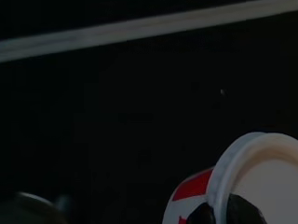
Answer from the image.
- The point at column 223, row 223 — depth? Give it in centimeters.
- From the lens, the point at column 223, row 223 is about 9.4 centimeters away.
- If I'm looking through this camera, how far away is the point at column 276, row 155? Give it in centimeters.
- From the viewpoint of this photo, the point at column 276, row 155 is 13.2 centimeters away.
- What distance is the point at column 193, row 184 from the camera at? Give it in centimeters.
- The z-distance from the camera to the point at column 193, row 184 is 12.2 centimeters.
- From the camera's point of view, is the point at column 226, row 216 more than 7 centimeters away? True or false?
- true
